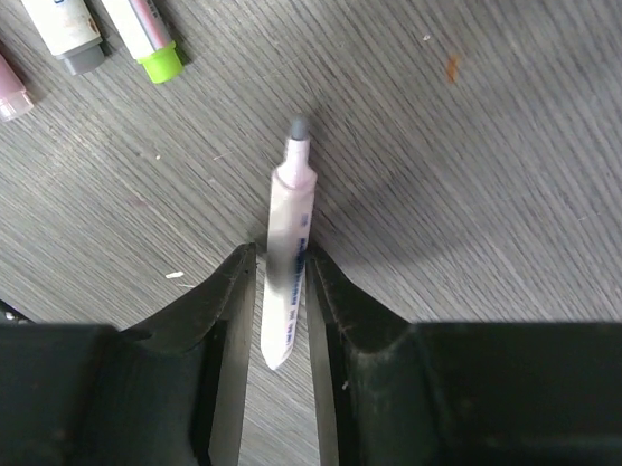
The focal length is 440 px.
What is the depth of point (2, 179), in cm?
15.7
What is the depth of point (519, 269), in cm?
13.7
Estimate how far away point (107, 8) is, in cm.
10.2
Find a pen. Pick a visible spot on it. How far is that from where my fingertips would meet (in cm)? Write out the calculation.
Where the fingertips would meet: pixel (279, 255), depth ≈ 14.9 cm
Pen: pixel (293, 178), depth ≈ 12.3 cm
Forward = object depth − fingertip depth = 12.3 − 14.9 = -2.6 cm
Right of the fingertips ≈ 0.4 cm
Down from the fingertips ≈ -2.5 cm
Straight-line distance = √(forward² + right² + down²) = √((-2.6)² + 0.4² + (-2.5)²) = 3.6 cm
